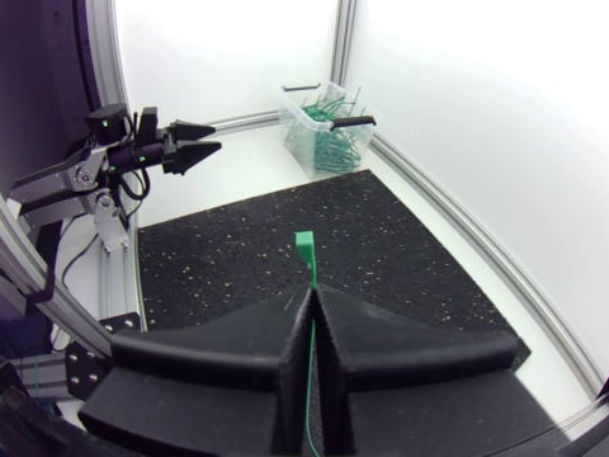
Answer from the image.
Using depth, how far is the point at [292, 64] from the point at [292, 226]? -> 58.4cm
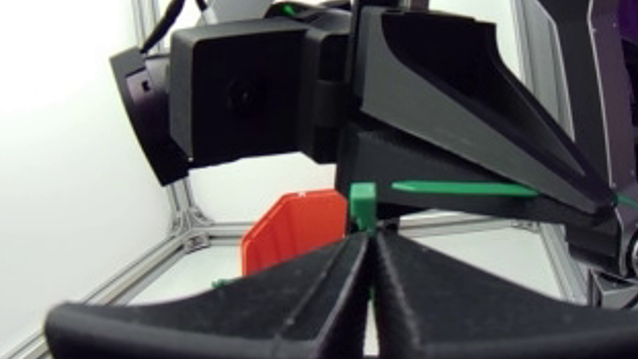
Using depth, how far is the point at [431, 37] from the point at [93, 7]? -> 81.9cm
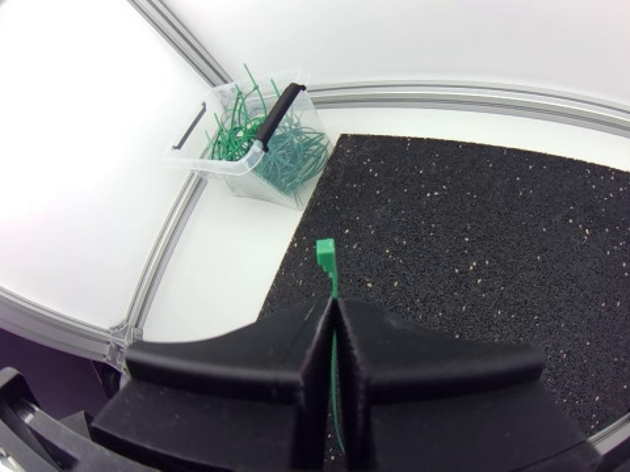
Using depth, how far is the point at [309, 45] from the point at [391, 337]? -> 60.0cm
